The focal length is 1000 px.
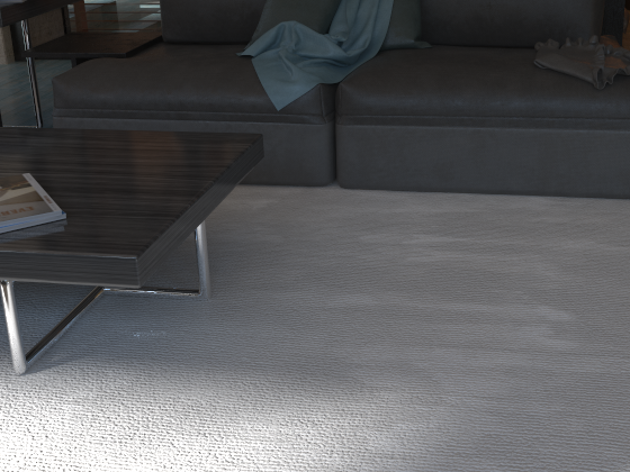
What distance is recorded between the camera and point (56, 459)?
1.89 meters

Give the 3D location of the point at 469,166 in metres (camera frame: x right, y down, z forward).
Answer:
(0.49, -0.22, 3.14)

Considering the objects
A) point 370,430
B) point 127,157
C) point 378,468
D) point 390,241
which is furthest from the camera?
point 390,241

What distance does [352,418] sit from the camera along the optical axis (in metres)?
1.97

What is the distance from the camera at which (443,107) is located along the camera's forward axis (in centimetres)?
309

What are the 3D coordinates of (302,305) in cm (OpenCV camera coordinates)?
(-3, 17, 245)

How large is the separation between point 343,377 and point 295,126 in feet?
4.27

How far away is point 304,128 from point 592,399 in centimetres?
154

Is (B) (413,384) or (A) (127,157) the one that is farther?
(A) (127,157)

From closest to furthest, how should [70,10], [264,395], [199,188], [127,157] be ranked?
[264,395] < [199,188] < [127,157] < [70,10]

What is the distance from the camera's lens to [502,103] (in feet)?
10.0

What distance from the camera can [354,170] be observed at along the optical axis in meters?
3.23

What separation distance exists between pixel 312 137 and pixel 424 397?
1395 mm

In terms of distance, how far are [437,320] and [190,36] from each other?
1919 millimetres

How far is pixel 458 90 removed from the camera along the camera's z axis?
122 inches

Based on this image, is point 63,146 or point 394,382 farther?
point 63,146

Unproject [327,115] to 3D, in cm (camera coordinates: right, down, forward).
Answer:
(4, -39, 324)

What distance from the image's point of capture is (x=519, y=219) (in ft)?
9.64

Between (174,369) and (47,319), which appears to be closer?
(174,369)

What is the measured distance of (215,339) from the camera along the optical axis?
90.4 inches

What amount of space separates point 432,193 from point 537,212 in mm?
362

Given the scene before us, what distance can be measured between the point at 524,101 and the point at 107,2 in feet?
11.9

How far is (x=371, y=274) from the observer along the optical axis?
2611mm
